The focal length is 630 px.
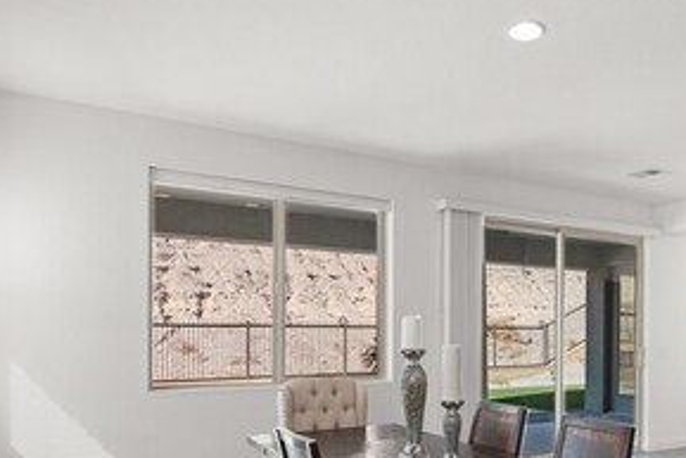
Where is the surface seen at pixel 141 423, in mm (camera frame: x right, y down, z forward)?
(-1242, 1252, 4055)

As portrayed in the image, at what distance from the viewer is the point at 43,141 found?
411cm

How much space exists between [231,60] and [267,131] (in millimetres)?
1124

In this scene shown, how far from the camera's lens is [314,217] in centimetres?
487

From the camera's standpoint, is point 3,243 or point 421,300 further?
point 421,300

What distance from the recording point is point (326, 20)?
9.66 ft

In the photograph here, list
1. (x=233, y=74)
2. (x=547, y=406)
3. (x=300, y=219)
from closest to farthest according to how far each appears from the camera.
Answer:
1. (x=233, y=74)
2. (x=300, y=219)
3. (x=547, y=406)

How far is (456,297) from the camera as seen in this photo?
506 cm

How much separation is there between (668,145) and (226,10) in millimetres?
3178

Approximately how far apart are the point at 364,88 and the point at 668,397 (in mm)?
4899

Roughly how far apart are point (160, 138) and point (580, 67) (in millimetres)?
2628

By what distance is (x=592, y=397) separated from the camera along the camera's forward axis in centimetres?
625

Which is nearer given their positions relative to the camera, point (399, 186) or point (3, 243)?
point (3, 243)

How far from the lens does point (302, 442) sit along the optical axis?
202cm

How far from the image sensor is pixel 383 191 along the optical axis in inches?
197

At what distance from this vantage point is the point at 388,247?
497 centimetres

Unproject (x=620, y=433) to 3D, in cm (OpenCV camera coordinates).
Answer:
(110, 80, 225)

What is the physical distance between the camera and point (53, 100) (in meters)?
4.18

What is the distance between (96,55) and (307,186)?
165cm

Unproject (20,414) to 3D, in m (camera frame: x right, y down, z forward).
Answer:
(-1.82, 1.10, 3.82)

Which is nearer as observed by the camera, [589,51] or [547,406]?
[589,51]

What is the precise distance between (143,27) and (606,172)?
3700mm

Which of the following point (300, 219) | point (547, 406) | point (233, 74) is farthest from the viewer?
point (547, 406)
